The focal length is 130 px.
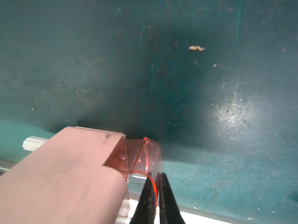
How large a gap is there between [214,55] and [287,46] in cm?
3.2

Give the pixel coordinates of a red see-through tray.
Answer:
(138, 153)

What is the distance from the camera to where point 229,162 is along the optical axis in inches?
3.72

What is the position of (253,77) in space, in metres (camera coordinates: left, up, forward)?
(-0.057, 0.017, 0.066)

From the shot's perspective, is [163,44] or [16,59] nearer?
[163,44]

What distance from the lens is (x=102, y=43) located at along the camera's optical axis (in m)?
0.08

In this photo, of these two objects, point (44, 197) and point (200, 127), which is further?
point (200, 127)

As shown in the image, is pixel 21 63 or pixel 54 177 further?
pixel 21 63

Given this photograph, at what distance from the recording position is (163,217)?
0.06m

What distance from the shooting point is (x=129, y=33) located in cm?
7.0

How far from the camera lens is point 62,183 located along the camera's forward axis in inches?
2.64

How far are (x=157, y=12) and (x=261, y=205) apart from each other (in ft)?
0.53

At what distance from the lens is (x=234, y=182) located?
103 mm

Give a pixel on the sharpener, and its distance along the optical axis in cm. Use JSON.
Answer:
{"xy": [65, 174], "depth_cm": 7.1}

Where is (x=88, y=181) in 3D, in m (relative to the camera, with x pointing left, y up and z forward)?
(0.032, -0.034, 0.067)

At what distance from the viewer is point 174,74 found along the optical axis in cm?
7.4

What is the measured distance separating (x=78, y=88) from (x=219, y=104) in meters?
0.10

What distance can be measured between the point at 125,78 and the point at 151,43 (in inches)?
1.03

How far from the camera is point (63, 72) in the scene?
0.298 feet
